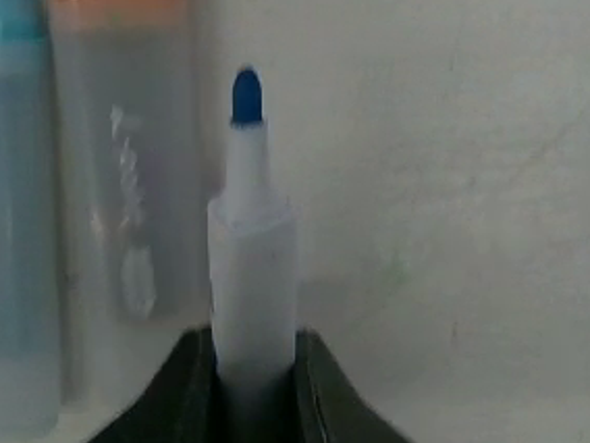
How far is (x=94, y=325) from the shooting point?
0.528ft

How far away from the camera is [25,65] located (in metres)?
0.137

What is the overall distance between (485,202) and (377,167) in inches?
0.87

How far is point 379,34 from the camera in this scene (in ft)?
0.487

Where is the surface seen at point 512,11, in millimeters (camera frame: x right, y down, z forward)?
(39, -38, 148)

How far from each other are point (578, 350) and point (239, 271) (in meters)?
0.076

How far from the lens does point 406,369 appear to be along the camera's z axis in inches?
6.66

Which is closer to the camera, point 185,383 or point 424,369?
point 185,383

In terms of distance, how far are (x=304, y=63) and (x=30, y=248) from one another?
0.061m

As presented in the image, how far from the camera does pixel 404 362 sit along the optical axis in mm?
169

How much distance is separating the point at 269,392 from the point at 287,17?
0.066 metres

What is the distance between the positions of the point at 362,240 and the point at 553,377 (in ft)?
0.163

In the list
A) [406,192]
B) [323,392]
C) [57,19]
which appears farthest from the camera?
[406,192]

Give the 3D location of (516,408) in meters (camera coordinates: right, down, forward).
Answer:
(0.046, 0.039, 0.172)

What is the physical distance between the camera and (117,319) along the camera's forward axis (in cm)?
15.6

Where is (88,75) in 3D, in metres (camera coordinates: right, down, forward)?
(-0.035, -0.025, 0.138)

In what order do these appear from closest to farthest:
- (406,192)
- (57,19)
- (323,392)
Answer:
(323,392) < (57,19) < (406,192)

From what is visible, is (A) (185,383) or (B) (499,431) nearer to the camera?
(A) (185,383)

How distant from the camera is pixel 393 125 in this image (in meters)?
0.154

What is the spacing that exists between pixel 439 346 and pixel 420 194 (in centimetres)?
3.2

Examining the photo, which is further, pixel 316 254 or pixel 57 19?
pixel 316 254

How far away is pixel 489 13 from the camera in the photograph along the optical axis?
0.148 meters

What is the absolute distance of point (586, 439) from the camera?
0.175 metres
